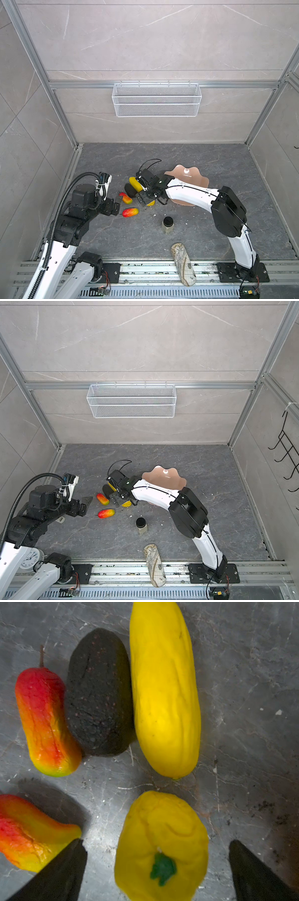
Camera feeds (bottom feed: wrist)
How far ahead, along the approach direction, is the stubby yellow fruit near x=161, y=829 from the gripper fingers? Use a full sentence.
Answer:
Only counting the approach direction, the stubby yellow fruit near x=161, y=829 is forward of the fingertip plane by 0.007 metres.
